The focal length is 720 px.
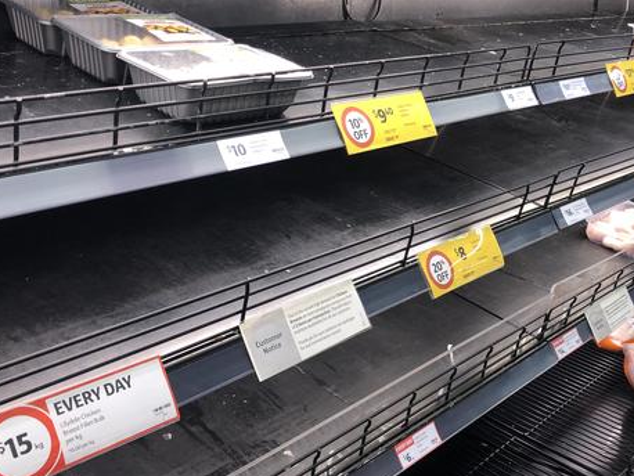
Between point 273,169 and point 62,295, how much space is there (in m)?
0.64

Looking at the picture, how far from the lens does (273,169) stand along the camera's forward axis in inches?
63.8

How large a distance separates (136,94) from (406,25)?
1069 mm

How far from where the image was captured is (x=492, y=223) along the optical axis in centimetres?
146

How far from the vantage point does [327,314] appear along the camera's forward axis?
106 cm

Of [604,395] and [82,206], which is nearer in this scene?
[82,206]

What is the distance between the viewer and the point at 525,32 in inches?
81.0

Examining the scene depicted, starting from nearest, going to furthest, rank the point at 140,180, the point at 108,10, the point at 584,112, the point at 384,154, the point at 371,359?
the point at 140,180 → the point at 108,10 → the point at 371,359 → the point at 384,154 → the point at 584,112

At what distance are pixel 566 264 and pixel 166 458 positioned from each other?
1.20 m

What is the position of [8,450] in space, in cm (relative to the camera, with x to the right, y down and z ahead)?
(-31, 21, 75)

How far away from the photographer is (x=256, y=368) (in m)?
0.96

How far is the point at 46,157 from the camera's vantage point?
2.68ft

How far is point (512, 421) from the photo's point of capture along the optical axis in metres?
1.93

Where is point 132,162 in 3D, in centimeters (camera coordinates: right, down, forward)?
(-21, -9, 84)

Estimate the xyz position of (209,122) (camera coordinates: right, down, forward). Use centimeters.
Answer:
(-14, -15, 95)

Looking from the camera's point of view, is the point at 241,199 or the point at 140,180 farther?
the point at 241,199

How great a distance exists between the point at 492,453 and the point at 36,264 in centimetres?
120

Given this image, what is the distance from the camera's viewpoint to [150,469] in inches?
44.2

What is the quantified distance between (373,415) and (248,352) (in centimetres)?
30

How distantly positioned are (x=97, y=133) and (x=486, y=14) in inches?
67.9

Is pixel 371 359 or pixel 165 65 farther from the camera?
pixel 371 359

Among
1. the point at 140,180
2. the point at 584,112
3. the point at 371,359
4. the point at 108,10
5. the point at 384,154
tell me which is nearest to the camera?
the point at 140,180

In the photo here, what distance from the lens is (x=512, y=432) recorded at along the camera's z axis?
6.22ft
